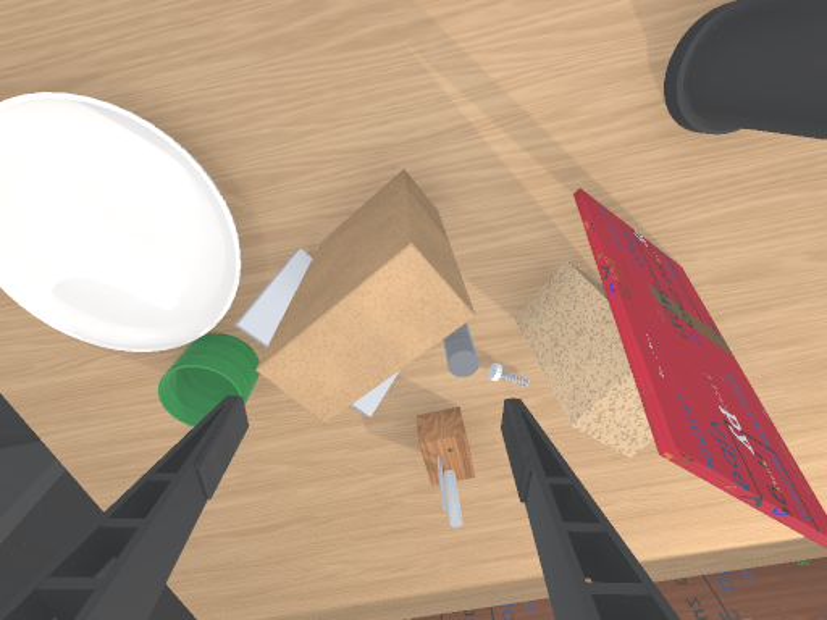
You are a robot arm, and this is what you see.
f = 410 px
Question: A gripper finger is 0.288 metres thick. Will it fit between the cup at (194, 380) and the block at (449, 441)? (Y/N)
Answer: N

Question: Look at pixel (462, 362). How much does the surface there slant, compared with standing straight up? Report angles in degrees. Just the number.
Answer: 89

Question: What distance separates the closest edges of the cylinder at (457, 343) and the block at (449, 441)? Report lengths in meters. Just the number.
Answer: 0.093

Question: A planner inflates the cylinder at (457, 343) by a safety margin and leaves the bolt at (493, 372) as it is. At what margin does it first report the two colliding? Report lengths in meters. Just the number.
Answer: 0.047

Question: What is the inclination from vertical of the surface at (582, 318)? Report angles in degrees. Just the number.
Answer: 0

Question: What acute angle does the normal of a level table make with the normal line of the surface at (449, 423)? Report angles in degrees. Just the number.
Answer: 90

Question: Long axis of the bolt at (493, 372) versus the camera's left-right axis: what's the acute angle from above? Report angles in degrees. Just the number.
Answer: 23

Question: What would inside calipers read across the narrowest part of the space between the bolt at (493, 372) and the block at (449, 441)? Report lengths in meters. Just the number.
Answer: 0.055

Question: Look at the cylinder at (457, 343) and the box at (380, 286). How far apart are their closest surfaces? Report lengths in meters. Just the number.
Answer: 0.092

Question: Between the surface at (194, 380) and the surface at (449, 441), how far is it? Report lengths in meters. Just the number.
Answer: 0.280

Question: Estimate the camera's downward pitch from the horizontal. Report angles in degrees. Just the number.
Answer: 62

